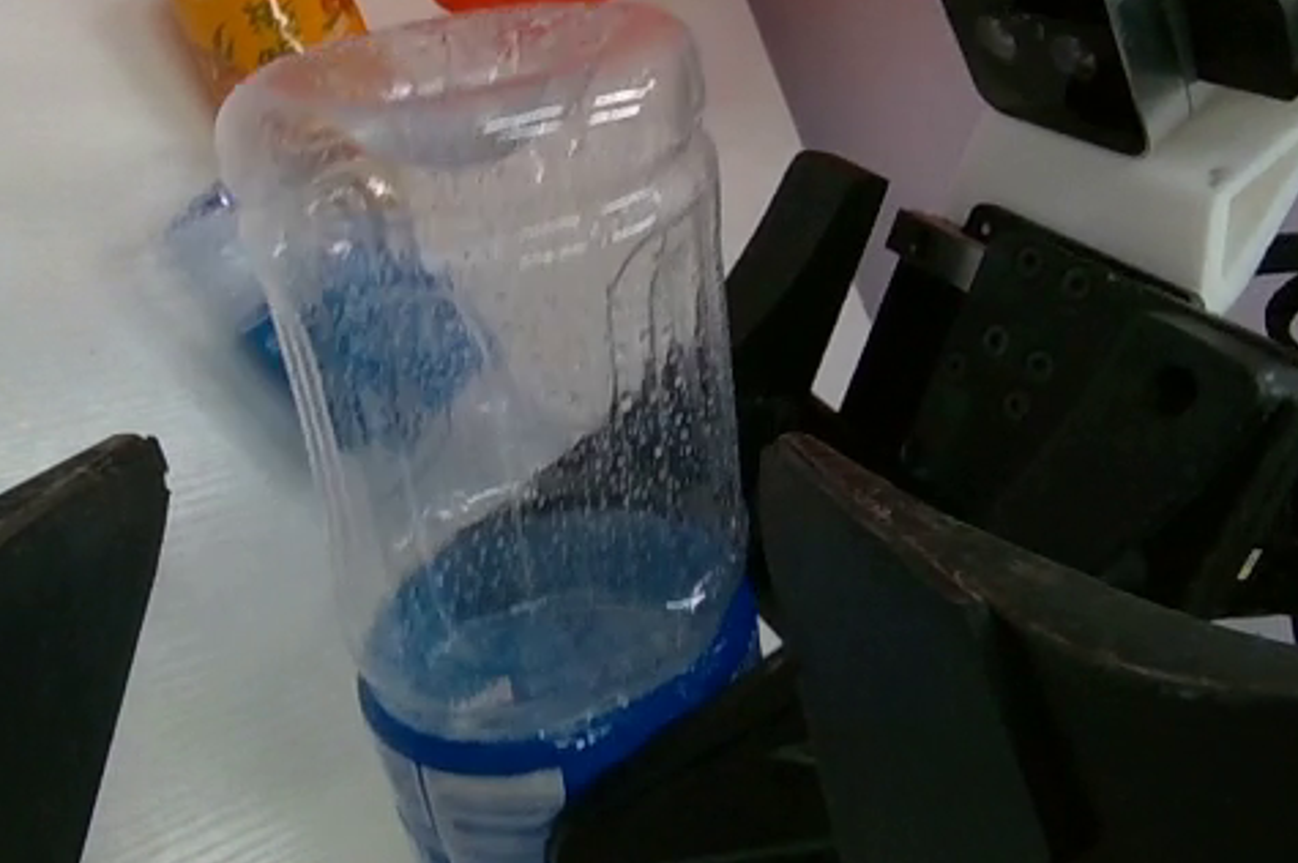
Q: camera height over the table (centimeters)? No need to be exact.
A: It's 33 centimeters up.
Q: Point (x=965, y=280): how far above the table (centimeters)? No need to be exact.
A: It's 26 centimeters up.
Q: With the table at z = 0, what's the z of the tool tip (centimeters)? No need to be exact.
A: The drop is 22 centimeters.
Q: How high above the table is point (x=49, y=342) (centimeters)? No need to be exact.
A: It's 0 centimeters up.
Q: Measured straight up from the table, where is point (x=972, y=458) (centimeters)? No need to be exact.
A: Its height is 25 centimeters.
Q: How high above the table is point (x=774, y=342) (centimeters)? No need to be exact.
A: Its height is 23 centimeters.
